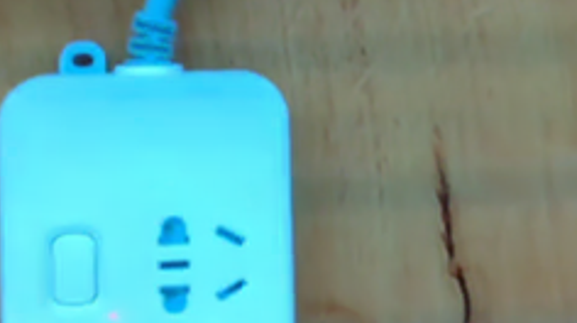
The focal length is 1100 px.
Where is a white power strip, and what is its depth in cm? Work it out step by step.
Pixel: (145, 236)
Opposite edges: (1, 220), (289, 220)
Apparent span = 289 − 1 = 288 px
True span ≈ 7.2 cm
Depth = focal length × true span / apparent span = 1100 × 7.2 / 288 = 27.5 cm
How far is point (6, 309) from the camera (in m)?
0.276
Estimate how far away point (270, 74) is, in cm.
31.1
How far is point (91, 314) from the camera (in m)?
0.277
